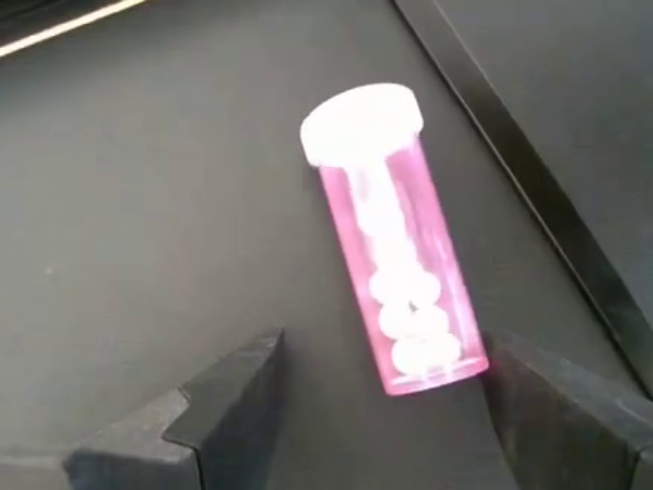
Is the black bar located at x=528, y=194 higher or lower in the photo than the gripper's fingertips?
In the photo, the black bar located at x=528, y=194 appears higher than the gripper's fingertips.
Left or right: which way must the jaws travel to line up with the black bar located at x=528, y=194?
In this image, the black bar located at x=528, y=194 sits on the gripper's right.
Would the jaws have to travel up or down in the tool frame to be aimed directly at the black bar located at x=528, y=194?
In the gripper frame, pointing straight at the black bar located at x=528, y=194 requires the gripper to move up.
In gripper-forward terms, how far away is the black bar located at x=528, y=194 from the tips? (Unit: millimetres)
Along the gripper's pointing direction, the black bar located at x=528, y=194 lies ahead of the fingertips by 27 millimetres.
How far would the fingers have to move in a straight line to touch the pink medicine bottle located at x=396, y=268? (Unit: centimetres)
Right now, the pink medicine bottle located at x=396, y=268 is 2.2 centimetres from the gripper tips.
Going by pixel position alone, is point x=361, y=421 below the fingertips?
Yes.
